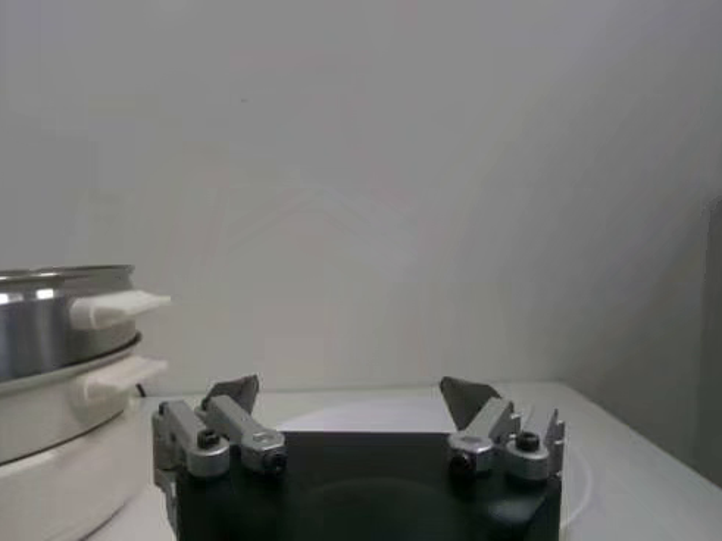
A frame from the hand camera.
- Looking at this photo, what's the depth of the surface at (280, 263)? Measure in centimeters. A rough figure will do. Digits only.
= 75
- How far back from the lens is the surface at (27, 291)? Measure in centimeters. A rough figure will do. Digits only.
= 33
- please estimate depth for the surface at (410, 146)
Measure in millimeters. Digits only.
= 742
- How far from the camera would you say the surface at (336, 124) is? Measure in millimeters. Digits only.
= 738
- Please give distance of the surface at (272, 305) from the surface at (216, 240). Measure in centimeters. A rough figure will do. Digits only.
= 14
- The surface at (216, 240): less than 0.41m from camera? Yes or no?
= No.
